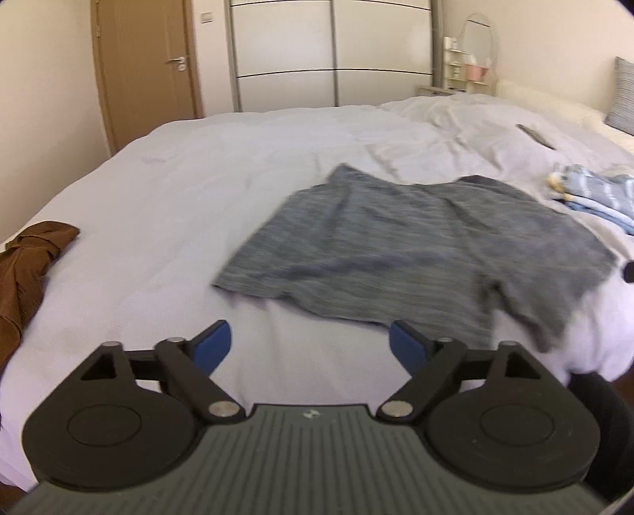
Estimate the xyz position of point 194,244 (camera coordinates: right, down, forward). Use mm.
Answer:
(-142, -12, 343)

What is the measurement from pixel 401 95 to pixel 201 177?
2204 millimetres

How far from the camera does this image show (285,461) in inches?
1.81

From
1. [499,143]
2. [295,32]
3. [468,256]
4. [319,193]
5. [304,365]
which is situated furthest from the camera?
[295,32]

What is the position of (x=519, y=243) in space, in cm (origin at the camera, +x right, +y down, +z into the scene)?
(25.9, -1.4, 30.0)

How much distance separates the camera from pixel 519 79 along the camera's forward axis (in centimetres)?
127.2

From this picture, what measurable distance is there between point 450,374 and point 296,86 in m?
2.361

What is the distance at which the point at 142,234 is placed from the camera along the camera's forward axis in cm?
37.1

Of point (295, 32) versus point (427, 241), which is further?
point (295, 32)

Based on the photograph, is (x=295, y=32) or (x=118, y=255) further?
(x=295, y=32)

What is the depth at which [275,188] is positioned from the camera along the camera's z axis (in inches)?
19.35

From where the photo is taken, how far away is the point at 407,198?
1.309 ft

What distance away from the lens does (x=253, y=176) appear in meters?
0.539

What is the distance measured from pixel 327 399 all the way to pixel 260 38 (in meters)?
2.363

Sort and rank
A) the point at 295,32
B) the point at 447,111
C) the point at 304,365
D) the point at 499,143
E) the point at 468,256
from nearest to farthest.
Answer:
the point at 304,365 < the point at 468,256 < the point at 499,143 < the point at 447,111 < the point at 295,32

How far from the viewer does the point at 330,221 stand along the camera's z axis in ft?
1.074

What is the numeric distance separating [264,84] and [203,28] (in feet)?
2.257

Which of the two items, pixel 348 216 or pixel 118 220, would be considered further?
pixel 118 220

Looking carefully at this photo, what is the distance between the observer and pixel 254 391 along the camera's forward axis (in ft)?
0.630

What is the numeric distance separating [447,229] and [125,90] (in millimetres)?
2495

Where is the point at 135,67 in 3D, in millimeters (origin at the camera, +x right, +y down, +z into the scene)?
(-1357, -1449, 1640)

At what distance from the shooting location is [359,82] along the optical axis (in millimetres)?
2047

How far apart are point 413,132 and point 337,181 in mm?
552
